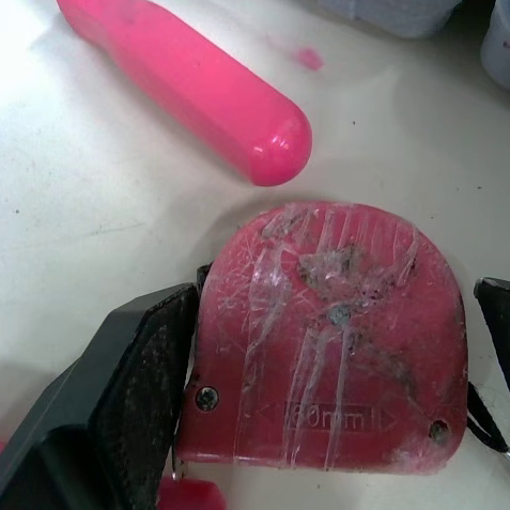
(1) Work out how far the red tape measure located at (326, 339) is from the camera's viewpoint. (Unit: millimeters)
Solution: around 83 millimeters
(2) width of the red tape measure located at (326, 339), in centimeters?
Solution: around 5.4 centimeters
